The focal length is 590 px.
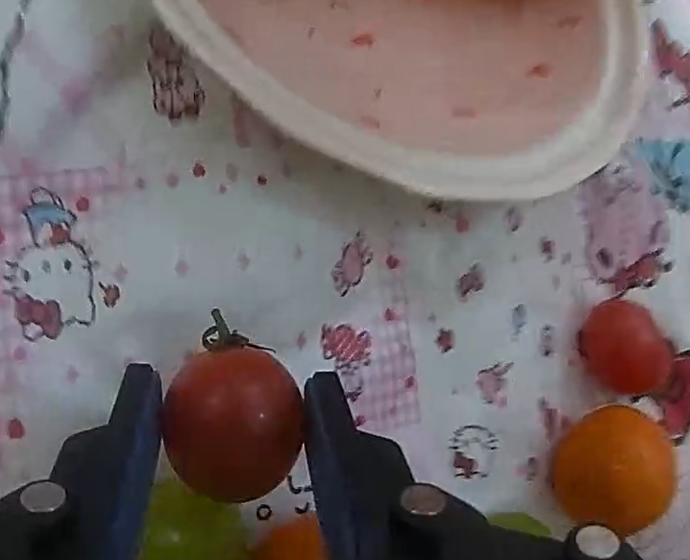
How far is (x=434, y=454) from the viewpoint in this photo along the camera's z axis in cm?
17.5

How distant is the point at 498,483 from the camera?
0.600 feet

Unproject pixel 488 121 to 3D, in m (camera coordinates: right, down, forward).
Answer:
(0.049, -0.051, 0.187)

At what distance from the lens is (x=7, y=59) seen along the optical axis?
129 mm

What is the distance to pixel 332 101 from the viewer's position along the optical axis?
0.543ft

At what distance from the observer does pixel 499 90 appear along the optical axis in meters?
0.194

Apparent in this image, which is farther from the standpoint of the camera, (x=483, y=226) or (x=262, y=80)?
(x=483, y=226)

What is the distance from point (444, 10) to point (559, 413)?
14.5 centimetres

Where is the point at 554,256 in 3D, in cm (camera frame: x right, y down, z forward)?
(7.3, -0.7, 19.8)

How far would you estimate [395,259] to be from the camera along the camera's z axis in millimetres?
175

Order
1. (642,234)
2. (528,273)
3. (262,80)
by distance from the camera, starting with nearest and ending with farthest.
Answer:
1. (262,80)
2. (528,273)
3. (642,234)

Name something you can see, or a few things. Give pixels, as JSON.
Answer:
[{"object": "stem", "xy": [221, 333]}]

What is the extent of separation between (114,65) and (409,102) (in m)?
0.089

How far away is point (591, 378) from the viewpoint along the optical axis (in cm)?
20.3

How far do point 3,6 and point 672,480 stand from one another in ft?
0.829

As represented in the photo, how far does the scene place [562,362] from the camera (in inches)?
7.77

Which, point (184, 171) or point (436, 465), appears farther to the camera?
point (436, 465)

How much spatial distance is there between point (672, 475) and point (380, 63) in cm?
16.8
